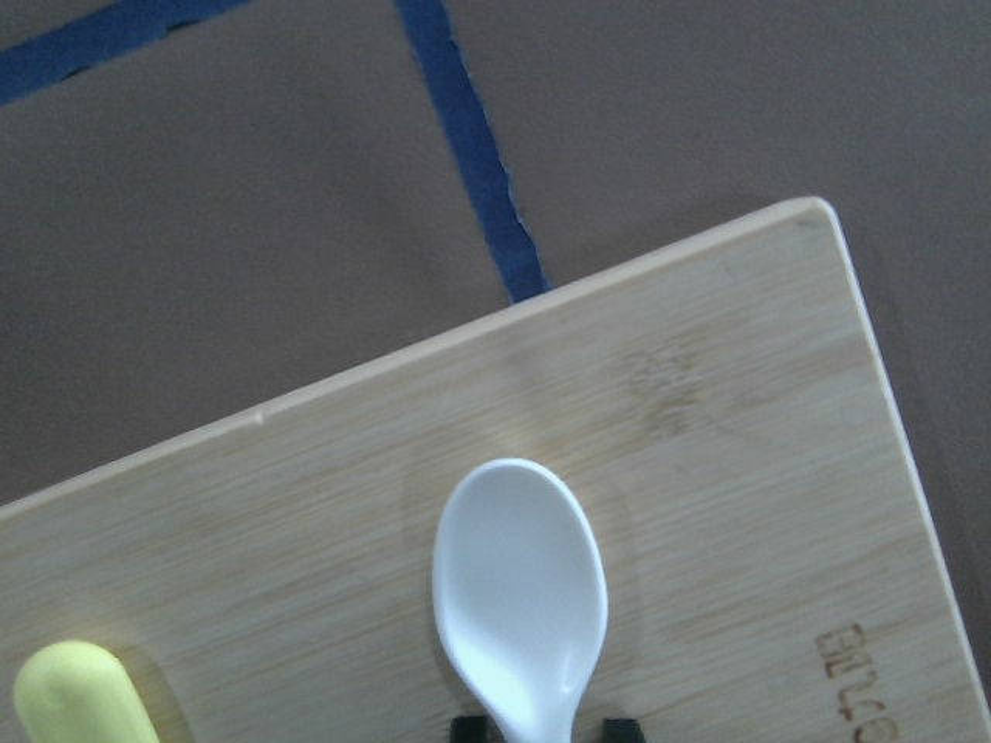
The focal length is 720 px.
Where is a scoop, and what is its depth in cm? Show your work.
Position in the image: (521, 607)
Edges: (434, 601), (606, 601)
Size in the image = 606 - 434 = 172 px
Physical size ≈ 3.5 cm
Depth = focal length × physical size / size in the image = 720 × 3.5 / 172 = 14.7 cm
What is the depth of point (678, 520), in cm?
14.7
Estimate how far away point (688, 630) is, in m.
0.15
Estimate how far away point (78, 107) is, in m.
0.15
